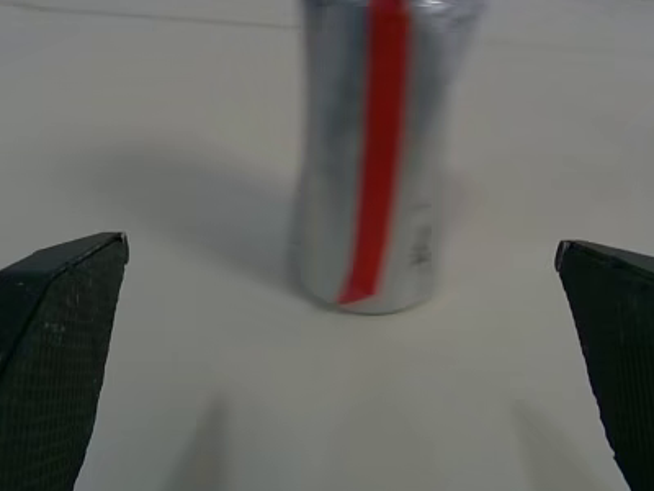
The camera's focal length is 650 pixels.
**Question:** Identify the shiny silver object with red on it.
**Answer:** It looks like a metal can, though the blur makes it hard to be certain.

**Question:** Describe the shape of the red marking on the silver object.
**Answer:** It is a long, narrow vertical strip.

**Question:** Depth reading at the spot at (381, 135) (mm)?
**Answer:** Relative to the camera, the spot at (381, 135) sits at a depth of 164 mm.

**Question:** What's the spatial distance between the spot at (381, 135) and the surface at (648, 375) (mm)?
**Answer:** The spot at (381, 135) and the surface at (648, 375) sit about 98 mm from each other.

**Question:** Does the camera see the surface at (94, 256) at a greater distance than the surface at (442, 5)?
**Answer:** nope

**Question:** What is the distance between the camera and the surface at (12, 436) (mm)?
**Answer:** Along the camera's viewing axis, the surface at (12, 436) is 63 mm out.

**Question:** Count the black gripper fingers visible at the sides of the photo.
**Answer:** Two fingers

